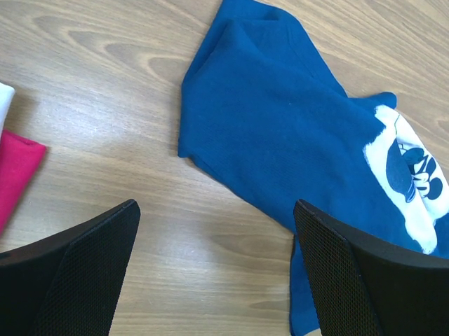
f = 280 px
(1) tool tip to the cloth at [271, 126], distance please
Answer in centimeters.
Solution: Approx. 14.4 cm.
